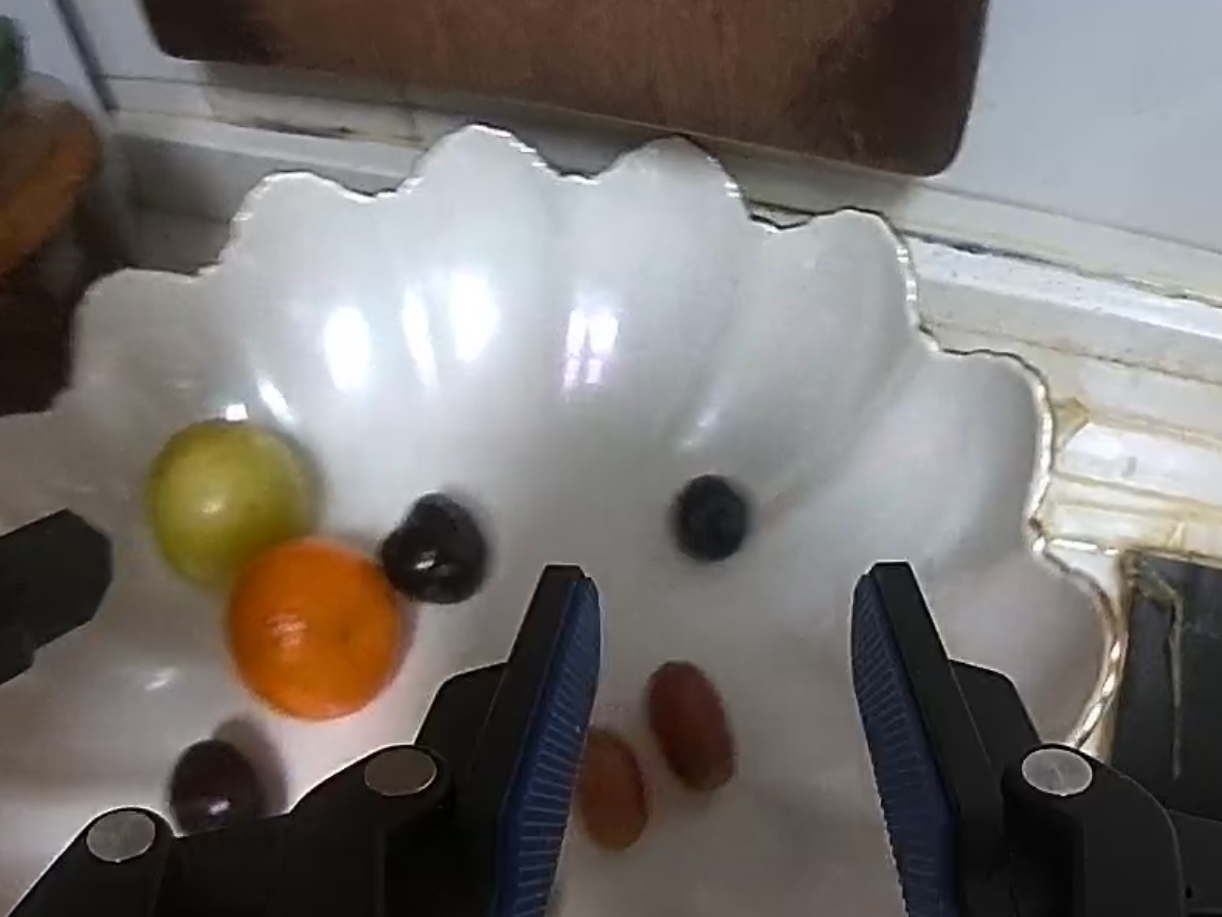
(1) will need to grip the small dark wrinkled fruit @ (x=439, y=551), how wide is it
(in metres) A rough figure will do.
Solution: About 0.03 m
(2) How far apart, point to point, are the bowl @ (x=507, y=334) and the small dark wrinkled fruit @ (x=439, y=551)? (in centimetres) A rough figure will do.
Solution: About 8 cm
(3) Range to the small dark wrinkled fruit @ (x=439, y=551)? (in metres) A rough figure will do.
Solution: About 0.23 m
